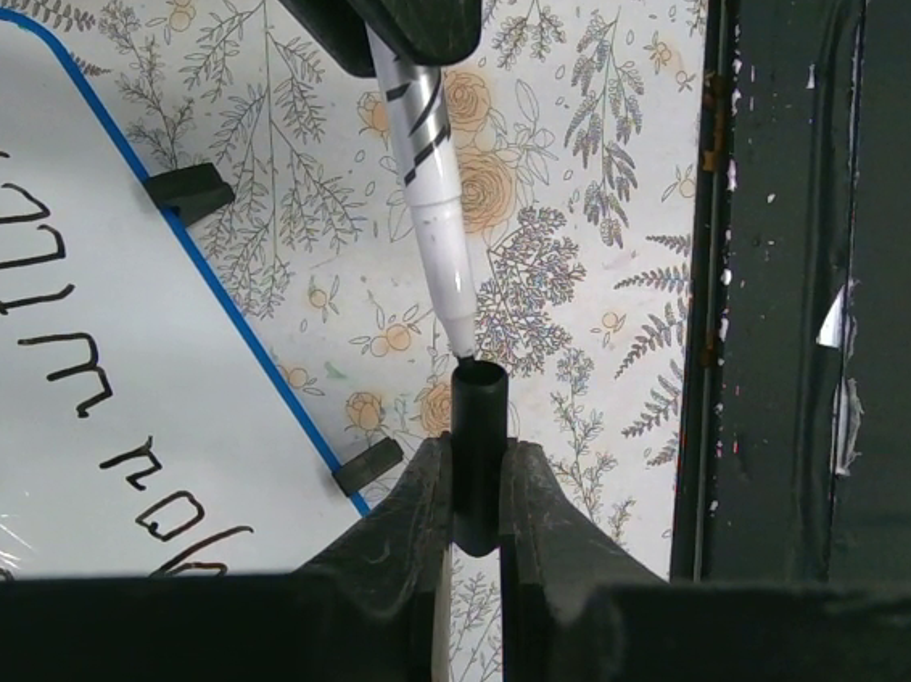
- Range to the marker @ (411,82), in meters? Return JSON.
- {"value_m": 0.106}
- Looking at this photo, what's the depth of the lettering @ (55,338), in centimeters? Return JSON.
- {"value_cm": 24.9}
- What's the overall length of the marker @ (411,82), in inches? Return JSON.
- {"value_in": 2.0}
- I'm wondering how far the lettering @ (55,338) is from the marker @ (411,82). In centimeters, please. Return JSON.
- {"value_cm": 20.8}
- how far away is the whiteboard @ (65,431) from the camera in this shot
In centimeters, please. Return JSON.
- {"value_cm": 24.0}
